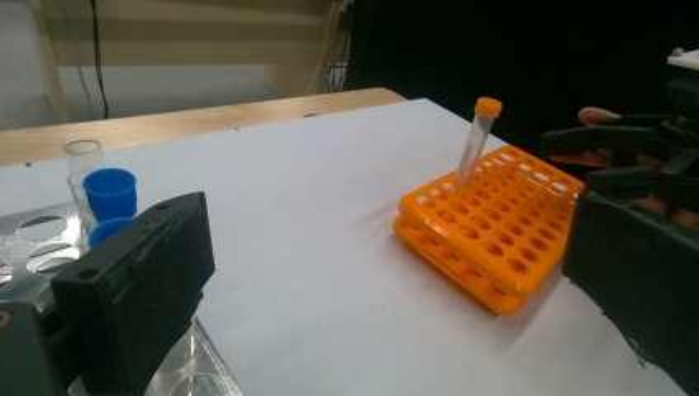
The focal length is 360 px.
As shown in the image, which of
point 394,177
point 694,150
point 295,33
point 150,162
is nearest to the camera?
point 694,150

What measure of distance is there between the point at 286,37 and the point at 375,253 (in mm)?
1651

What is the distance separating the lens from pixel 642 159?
29.7 centimetres

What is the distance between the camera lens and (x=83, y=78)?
1.329m

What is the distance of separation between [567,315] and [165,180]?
0.382 meters

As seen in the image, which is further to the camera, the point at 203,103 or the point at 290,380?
the point at 203,103

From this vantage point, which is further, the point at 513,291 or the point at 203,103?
the point at 203,103

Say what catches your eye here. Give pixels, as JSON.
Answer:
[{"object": "clear uncapped tube", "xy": [83, 154]}]

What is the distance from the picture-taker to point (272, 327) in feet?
0.783

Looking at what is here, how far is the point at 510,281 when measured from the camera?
10.15 inches

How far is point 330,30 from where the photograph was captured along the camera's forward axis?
5.864ft

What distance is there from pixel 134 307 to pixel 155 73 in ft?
8.104

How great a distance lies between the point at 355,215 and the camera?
356 mm

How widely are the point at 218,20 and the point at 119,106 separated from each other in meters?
0.686

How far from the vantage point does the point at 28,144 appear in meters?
0.364

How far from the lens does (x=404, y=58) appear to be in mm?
1482

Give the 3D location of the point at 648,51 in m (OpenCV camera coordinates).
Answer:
(0.703, -0.343, 0.834)

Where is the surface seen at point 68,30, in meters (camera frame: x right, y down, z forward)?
(-0.951, -0.567, 1.201)
